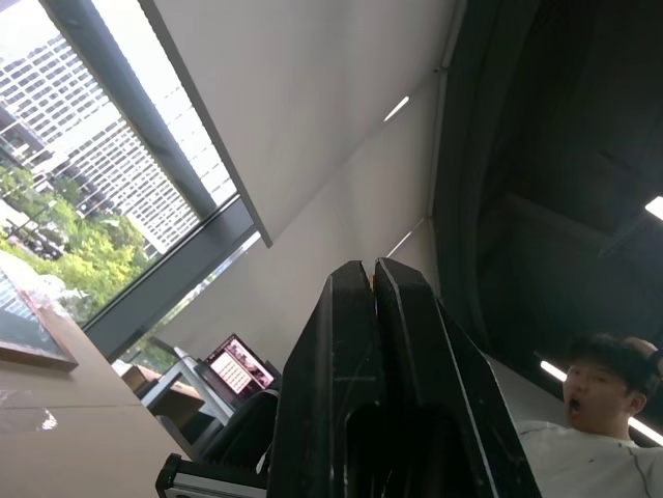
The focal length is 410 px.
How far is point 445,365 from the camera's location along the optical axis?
6.2 centimetres

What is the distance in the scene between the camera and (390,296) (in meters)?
0.076

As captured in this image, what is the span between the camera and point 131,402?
2.182 feet

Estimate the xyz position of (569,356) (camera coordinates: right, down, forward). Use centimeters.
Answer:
(53.5, 24.0, 90.7)

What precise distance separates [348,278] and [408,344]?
2.4 cm

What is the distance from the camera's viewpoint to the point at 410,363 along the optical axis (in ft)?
0.201

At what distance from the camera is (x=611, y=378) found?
85.1 centimetres

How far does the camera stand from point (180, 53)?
93.9cm

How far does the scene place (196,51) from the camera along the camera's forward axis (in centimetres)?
96.5

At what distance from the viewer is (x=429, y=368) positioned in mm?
61

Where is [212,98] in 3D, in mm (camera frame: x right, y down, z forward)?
(-314, -405, 1090)

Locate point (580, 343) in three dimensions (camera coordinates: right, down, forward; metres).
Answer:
(0.553, 0.210, 0.895)

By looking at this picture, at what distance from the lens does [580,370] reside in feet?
2.878

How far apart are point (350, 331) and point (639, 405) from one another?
3.473 feet
